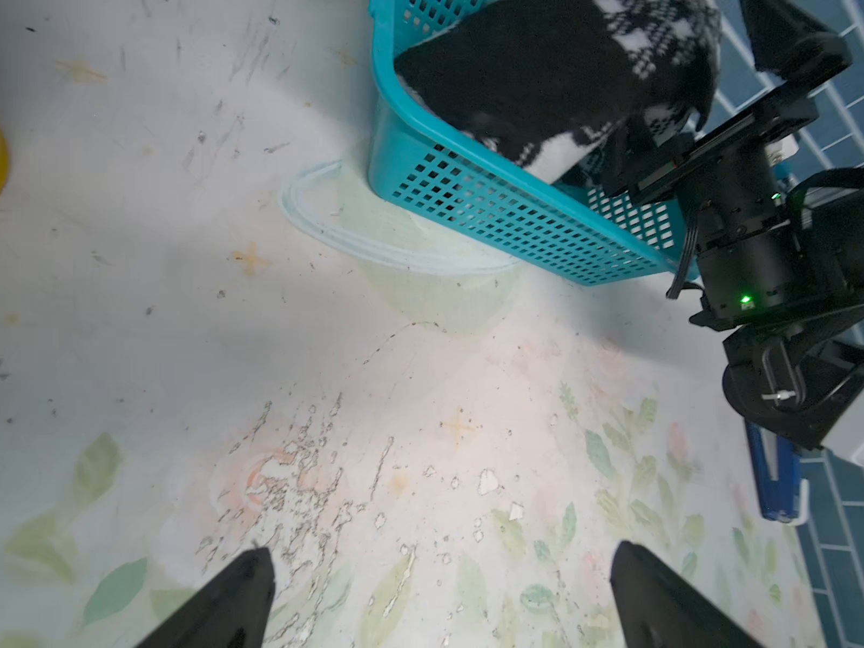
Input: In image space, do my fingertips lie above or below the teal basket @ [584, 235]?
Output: below
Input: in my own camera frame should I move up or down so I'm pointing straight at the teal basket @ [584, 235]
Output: up
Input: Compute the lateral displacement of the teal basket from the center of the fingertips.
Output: right by 12.5 centimetres
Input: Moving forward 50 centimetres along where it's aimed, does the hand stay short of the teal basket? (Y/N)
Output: N
